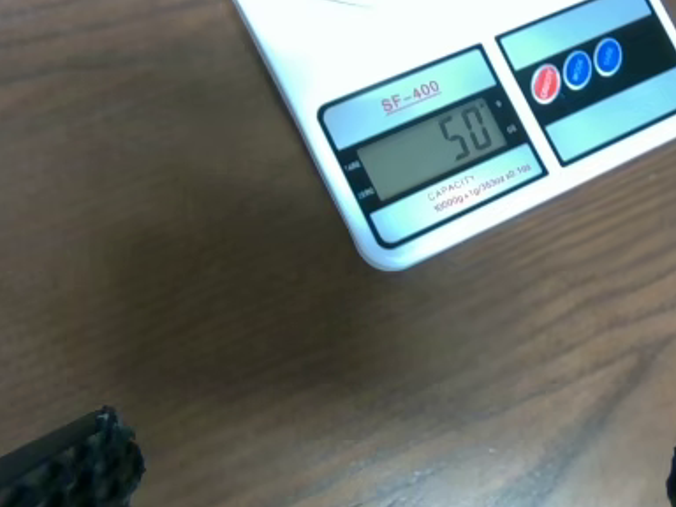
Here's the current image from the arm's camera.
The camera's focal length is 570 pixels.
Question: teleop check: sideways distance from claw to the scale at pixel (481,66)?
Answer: Right: 2.7 cm.

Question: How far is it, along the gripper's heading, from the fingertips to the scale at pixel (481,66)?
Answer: 14.7 cm.

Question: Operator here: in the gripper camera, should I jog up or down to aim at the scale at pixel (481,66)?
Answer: Up.

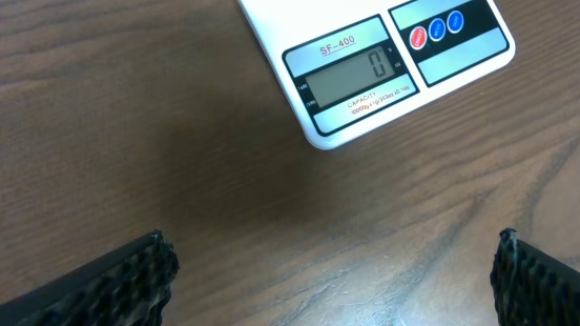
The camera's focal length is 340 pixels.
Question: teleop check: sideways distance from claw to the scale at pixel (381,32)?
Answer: Right: 2.8 cm.

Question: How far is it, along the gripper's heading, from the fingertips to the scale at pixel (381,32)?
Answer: 14.6 cm.

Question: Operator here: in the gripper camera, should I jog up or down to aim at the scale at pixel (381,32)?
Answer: Up.

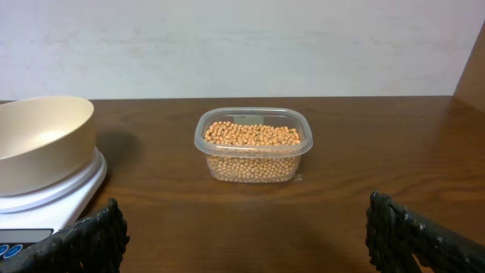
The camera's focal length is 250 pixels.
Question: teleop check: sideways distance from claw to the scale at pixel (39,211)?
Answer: Left: 23.2 cm.

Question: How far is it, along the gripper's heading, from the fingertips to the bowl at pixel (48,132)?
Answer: 26.2 cm.

